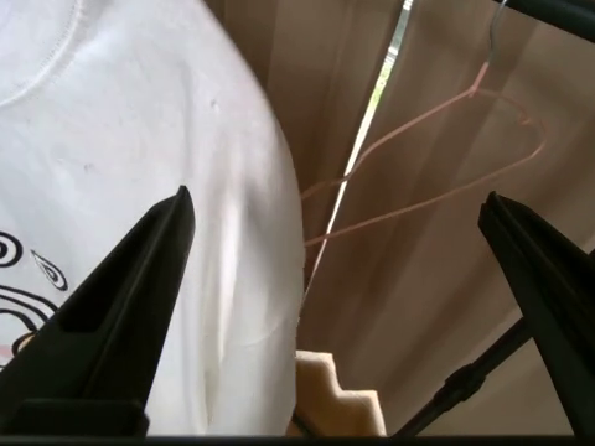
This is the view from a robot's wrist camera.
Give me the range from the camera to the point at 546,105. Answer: 52.7 centimeters
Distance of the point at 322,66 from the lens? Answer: 79.7 centimeters
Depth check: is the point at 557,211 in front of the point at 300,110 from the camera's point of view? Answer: yes
